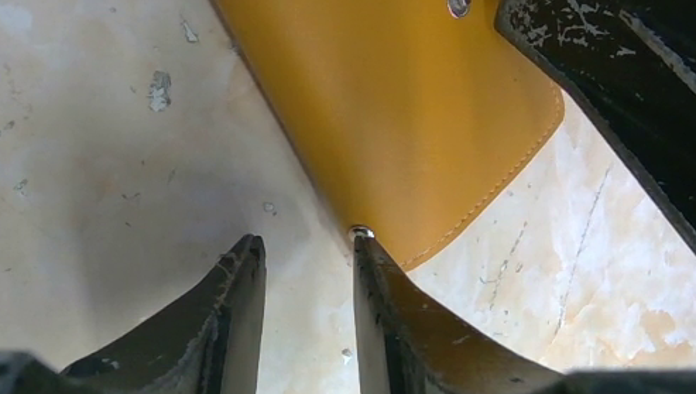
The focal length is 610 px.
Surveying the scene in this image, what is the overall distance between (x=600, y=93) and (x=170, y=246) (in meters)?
0.103

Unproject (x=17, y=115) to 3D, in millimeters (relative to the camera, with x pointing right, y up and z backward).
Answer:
(-66, 16, -117)

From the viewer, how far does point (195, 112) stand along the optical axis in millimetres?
139

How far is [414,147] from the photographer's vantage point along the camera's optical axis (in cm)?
15.8

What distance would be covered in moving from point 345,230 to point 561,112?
0.251ft

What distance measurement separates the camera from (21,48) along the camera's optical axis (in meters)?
0.115

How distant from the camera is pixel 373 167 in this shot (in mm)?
154

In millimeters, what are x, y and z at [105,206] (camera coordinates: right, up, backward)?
(-53, -2, -130)

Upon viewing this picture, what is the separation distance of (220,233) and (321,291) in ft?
0.117

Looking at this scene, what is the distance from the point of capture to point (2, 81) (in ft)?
0.375

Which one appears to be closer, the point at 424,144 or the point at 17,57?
the point at 17,57

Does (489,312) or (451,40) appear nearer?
(451,40)

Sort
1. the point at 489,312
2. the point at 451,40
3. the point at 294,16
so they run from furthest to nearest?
the point at 489,312 → the point at 451,40 → the point at 294,16

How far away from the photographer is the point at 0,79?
11.4cm

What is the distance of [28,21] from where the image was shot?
0.379 ft

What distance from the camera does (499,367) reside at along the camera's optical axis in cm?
7.9

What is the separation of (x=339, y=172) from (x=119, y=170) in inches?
2.07

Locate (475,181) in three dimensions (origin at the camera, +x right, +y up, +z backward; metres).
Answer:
(0.035, 0.004, -0.171)

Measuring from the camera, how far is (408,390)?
7.4 cm

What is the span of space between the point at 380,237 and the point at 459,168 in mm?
29

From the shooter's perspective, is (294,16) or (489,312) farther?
(489,312)

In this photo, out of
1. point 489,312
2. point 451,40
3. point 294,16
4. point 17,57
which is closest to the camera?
point 17,57

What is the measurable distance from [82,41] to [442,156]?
0.303 ft
